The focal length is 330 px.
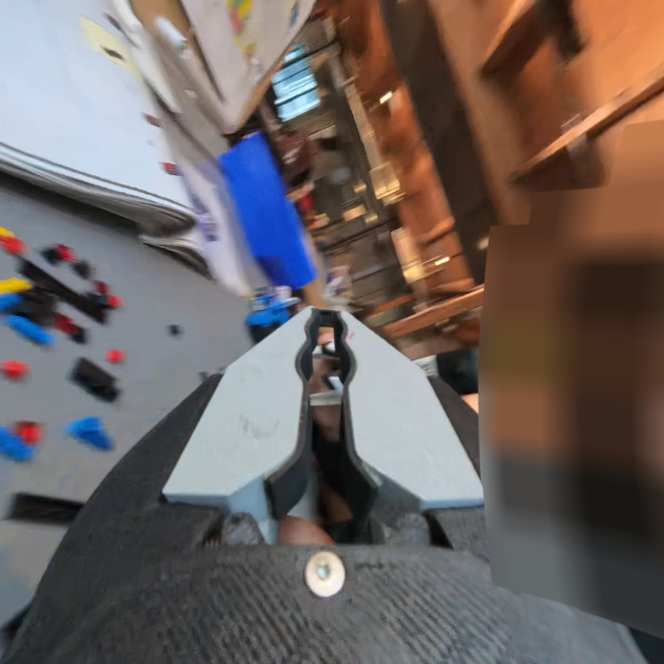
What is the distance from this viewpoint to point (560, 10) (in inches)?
99.29

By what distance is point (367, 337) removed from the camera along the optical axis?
0.368 feet

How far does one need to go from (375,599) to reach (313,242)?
1.143 m

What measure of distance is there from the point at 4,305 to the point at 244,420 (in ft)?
0.411

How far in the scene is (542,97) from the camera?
352.8cm

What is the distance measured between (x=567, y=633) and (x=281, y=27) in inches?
27.37

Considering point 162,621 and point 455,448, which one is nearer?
point 162,621

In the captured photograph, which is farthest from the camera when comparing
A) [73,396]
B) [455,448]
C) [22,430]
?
[73,396]

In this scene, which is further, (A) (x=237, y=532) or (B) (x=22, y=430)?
(B) (x=22, y=430)

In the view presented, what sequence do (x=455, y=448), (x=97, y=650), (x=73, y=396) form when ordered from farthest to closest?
(x=73, y=396) → (x=455, y=448) → (x=97, y=650)

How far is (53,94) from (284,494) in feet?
0.807

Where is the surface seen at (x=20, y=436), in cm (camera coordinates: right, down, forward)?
(-11.6, 3.9, 11.9)

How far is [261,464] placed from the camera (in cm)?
6.9

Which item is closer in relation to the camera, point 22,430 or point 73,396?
point 22,430

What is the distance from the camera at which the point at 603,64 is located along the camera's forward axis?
281.1 cm

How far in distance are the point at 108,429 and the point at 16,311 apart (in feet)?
0.215

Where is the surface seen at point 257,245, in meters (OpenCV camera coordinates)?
(-0.153, -0.174, 0.678)

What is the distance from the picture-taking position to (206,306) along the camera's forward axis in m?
0.343

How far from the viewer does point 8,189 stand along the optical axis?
162 millimetres

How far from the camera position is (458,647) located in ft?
0.136

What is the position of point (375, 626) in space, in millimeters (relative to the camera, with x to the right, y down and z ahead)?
(6, 40, 43)

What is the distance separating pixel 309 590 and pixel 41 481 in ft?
0.434

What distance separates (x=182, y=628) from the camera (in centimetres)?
4.3
